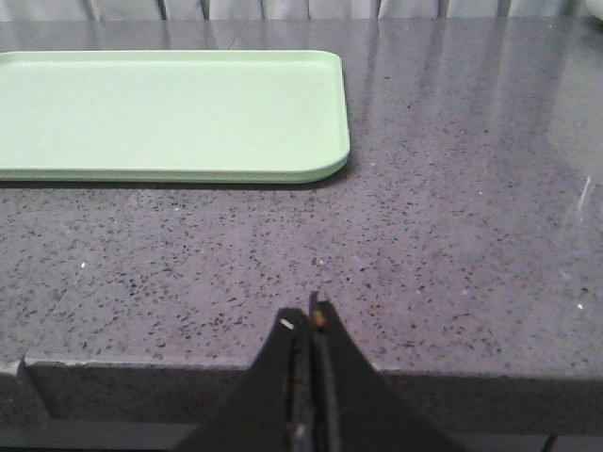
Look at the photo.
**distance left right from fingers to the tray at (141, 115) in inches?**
left 5.2

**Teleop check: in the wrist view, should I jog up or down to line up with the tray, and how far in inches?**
up 0.6

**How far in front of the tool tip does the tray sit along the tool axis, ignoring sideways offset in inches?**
11.2

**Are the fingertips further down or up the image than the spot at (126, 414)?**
up

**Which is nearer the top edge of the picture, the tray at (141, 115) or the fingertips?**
the tray at (141, 115)

